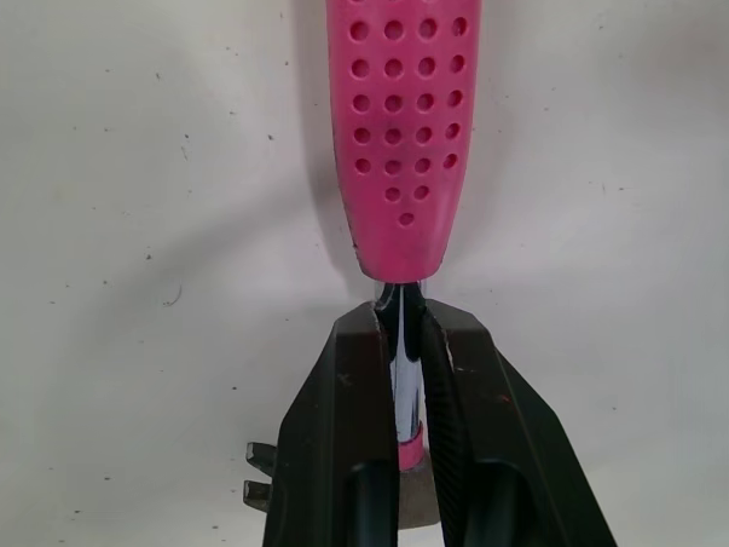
How much distance separates the camera from the hammer near (401, 120)? Use centimetres. Roughly is fine. Answer in JSON.

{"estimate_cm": 7}

How far into the scene is pixel (282, 338), counting from the camera? Use centimetres. Roughly is fine. Answer in JSON.

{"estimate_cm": 10}

Check whether the distance from the camera to pixel (586, 506) exceeds 13 centimetres. Answer in JSON.

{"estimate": false}

Ranking pixel (460, 406) and pixel (646, 332) by distance from the camera, which comes out farther? Answer in JSON.

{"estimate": "pixel (646, 332)"}

Need depth of pixel (122, 90) from the camera. Use centimetres. Roughly is fine. Answer in JSON.

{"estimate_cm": 8}

How far apart, point to point, are the hammer near (401, 120) and pixel (460, 406)? Use centimetres. Roughly is fine. Answer in JSON.

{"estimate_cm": 4}

dist pixel (646, 332) to pixel (597, 166)? Use centimetres. Roughly is fine. Answer in JSON.

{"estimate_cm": 4}

In this picture, how far from the camera is pixel (597, 166)? Use centimetres. Roughly is fine. Answer in JSON.

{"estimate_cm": 9}

